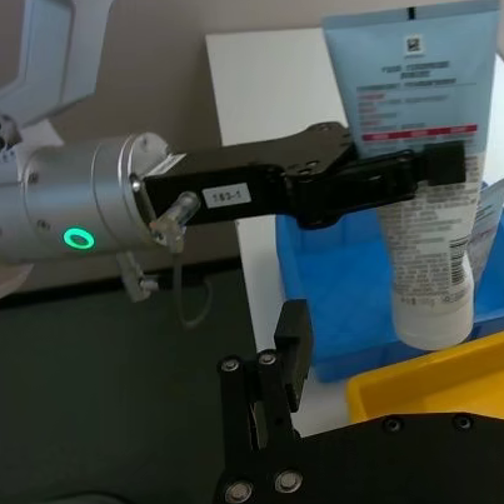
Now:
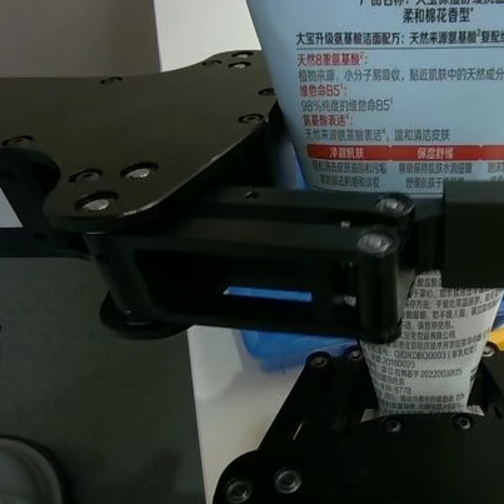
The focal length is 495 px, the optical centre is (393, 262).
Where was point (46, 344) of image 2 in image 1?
[130, 406]
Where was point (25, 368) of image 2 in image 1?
[113, 428]
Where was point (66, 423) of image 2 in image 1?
[149, 477]
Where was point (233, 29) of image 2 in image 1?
[281, 118]
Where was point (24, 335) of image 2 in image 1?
[111, 399]
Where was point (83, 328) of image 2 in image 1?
[160, 390]
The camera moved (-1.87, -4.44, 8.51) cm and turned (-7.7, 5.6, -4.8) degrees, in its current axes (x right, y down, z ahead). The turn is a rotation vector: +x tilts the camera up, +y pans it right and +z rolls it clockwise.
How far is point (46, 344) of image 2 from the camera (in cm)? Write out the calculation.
In image 1: (130, 406)
Lens distortion: small
Corrected for the turn = (130, 406) rotated by (7.7, -5.6, 4.8) degrees = (64, 318)
Shift in y = 318 − 344 = -26 px
Pixels from centre = 318 − 262 = 56 px
Depth = (focal length × move down − pixels from centre × move ahead) / shift = (495 × (-4.44) − 56 × 8.51) / (-26) = (-2197.8 − 476.56) / (-26) = -2674.36 / (-26) = 102.9 cm
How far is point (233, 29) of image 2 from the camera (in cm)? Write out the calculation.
In image 1: (281, 118)
Lens distortion: small
Corrected for the turn = (281, 118) rotated by (7.7, -5.6, 4.8) degrees = (238, 25)
Shift in x = 238 − 233 = 5 px, too small to triangulate
Depth ≈ 61.8 cm
